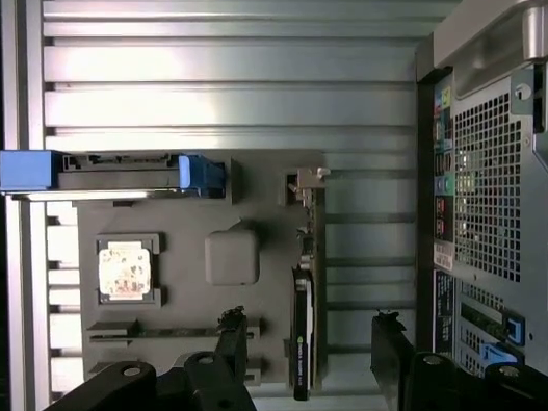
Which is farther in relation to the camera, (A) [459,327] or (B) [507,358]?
(A) [459,327]

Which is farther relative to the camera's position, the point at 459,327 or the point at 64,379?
the point at 64,379

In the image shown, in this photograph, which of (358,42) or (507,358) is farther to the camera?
(358,42)

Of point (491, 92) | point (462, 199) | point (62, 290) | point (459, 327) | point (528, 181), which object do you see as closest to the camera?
point (528, 181)

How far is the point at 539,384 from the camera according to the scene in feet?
0.287

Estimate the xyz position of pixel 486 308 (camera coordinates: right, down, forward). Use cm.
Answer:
(15.9, 7.7, 30.0)

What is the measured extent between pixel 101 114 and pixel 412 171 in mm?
282

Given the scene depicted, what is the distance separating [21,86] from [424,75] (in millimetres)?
352

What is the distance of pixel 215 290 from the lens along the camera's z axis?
365 mm

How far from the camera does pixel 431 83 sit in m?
0.341

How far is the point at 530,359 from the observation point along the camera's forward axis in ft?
0.707

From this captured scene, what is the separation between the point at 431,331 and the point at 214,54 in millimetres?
309

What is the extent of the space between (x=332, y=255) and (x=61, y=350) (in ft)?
0.857

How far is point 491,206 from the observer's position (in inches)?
10.07

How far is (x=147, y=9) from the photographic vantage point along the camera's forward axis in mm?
365

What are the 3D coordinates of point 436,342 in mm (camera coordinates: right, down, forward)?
(142, 120, 353)

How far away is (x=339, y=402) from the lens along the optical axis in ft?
1.221

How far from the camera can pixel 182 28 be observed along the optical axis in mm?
364

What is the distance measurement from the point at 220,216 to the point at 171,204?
0.045m

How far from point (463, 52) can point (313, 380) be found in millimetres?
253

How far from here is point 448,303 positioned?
351mm

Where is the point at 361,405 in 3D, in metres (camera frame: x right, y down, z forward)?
(0.080, 0.183, 0.372)

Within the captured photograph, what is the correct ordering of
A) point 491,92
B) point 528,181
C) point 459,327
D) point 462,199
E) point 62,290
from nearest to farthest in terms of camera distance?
point 528,181 → point 491,92 → point 462,199 → point 459,327 → point 62,290
